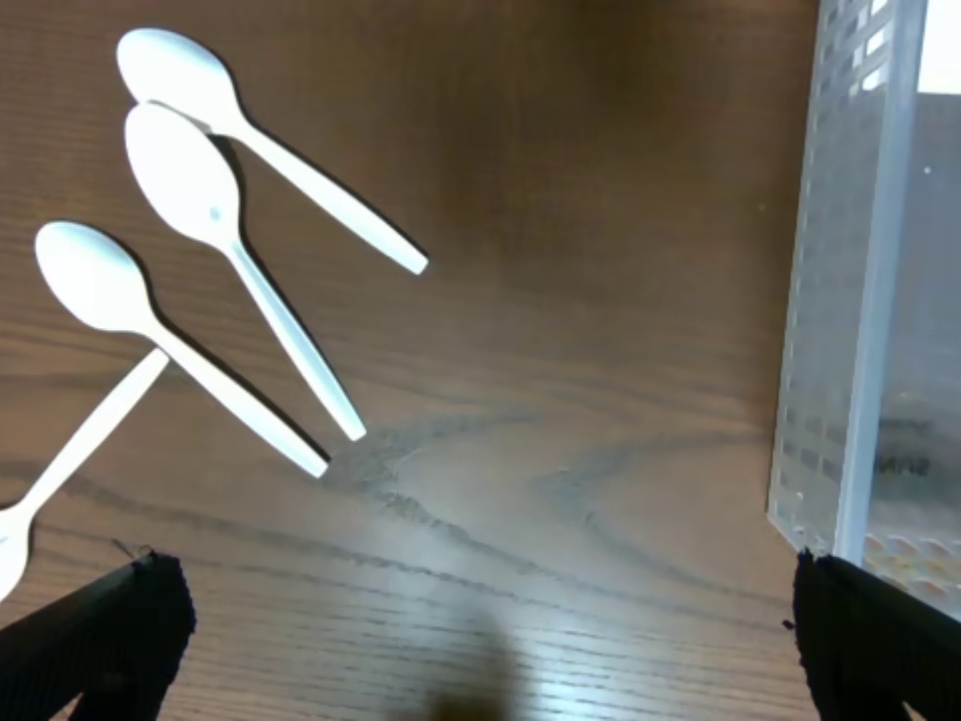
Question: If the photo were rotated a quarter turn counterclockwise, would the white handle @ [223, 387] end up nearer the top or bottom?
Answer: bottom

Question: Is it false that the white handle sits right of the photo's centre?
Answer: yes

